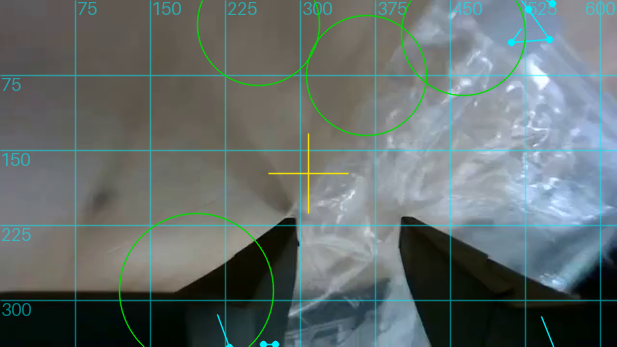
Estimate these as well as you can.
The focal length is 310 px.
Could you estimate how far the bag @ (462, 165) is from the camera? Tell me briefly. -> 0.122 m from the camera.
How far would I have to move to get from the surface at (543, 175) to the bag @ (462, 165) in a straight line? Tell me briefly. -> They're about 0.048 m apart.
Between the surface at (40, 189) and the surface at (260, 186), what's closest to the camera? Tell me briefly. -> The surface at (40, 189), it seems.
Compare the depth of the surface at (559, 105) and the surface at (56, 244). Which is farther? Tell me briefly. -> Farther: the surface at (559, 105)
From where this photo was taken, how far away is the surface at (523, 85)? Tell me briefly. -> Roughly 0.105 m from the viewpoint.
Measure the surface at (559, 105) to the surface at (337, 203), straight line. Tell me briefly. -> Somewhere around 0.093 m.
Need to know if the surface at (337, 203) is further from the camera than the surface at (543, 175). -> no
